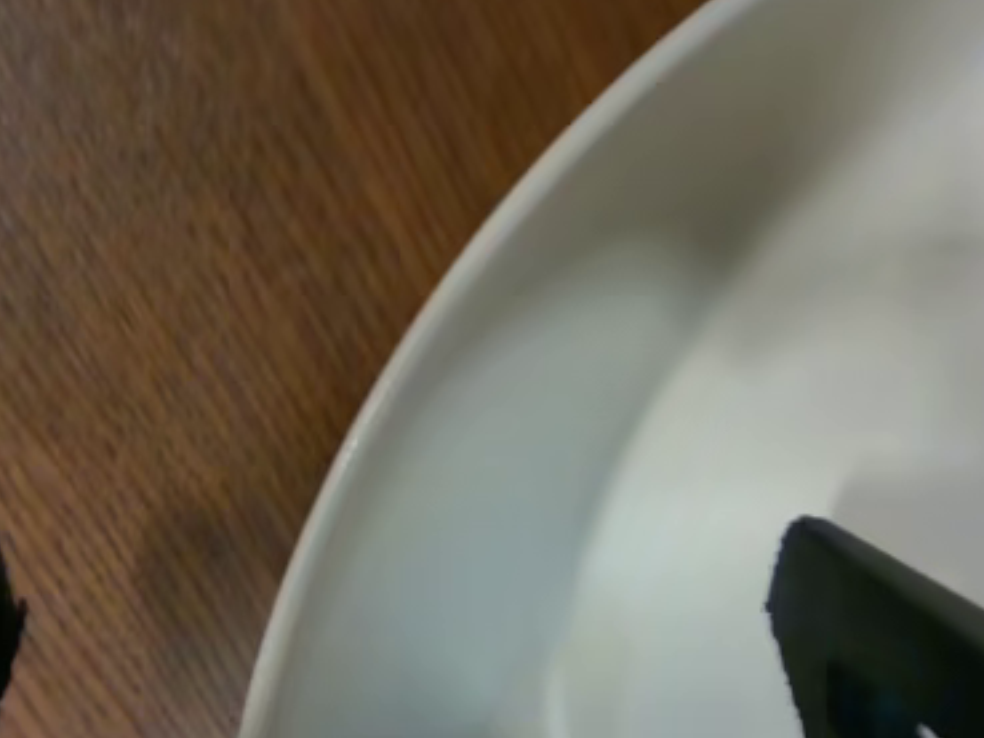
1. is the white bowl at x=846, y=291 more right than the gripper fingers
Yes
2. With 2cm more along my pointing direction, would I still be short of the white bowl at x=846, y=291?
Yes
